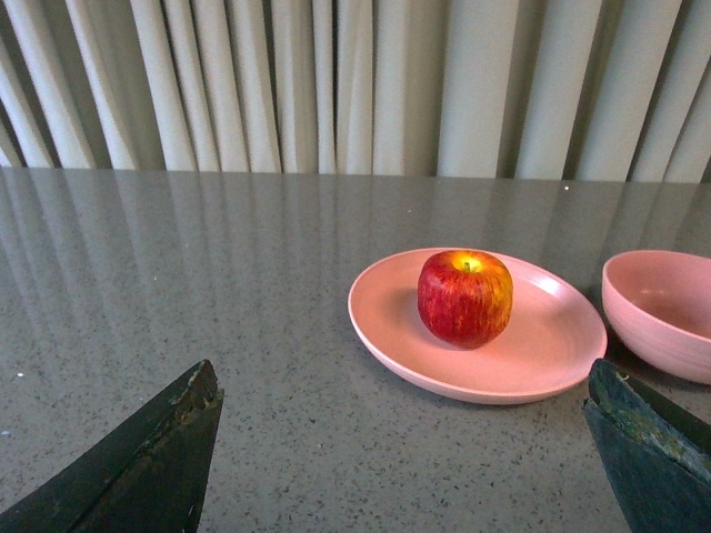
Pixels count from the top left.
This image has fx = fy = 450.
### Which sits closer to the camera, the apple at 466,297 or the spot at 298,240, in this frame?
The apple at 466,297.

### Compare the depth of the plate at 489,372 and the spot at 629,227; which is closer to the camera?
The plate at 489,372.

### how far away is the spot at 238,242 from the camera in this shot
0.503 m.

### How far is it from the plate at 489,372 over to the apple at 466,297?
0.060 m.

